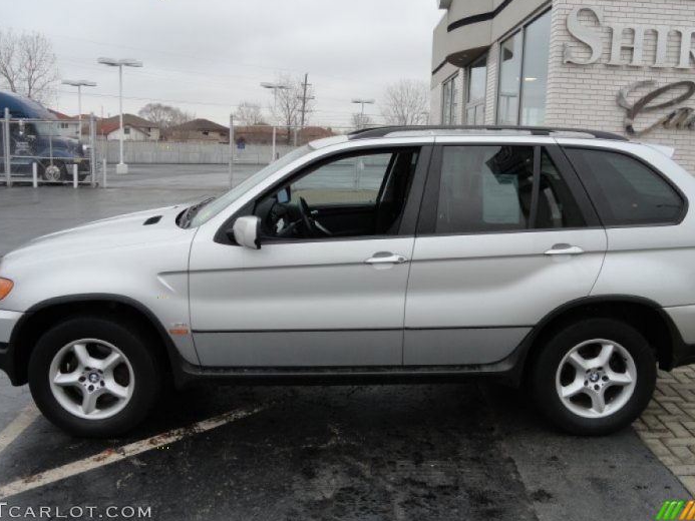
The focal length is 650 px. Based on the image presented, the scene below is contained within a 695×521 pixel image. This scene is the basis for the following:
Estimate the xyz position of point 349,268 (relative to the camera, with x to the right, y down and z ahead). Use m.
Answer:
(0.01, 0.04, 3.62)

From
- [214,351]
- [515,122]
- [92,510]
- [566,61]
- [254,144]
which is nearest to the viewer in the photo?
[92,510]

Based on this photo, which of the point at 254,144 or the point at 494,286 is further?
the point at 254,144

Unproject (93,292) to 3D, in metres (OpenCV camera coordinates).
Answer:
(-1.39, 0.17, 3.57)

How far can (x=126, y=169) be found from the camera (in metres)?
34.8

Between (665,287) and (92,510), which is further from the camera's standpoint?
(665,287)

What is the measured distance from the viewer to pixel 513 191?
3.80m

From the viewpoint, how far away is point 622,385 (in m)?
3.83

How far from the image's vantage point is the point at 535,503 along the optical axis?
321cm

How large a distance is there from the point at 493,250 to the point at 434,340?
0.61 meters

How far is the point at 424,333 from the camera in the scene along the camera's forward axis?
3685mm

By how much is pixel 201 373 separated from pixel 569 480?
82.5 inches

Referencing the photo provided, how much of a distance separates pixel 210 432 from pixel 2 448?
3.79ft

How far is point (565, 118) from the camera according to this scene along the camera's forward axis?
8.91m

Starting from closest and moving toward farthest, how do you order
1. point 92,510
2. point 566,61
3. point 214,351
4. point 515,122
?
1. point 92,510
2. point 214,351
3. point 566,61
4. point 515,122

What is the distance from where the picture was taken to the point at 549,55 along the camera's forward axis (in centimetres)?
914

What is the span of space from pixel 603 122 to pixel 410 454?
6830 mm

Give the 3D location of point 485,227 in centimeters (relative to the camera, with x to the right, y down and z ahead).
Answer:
(80, -19, 373)

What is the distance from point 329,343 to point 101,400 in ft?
4.69

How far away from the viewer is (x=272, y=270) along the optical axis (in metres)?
3.61

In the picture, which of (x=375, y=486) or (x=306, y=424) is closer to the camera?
(x=375, y=486)

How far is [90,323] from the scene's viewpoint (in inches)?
143

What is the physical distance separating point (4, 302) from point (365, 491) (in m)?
2.26
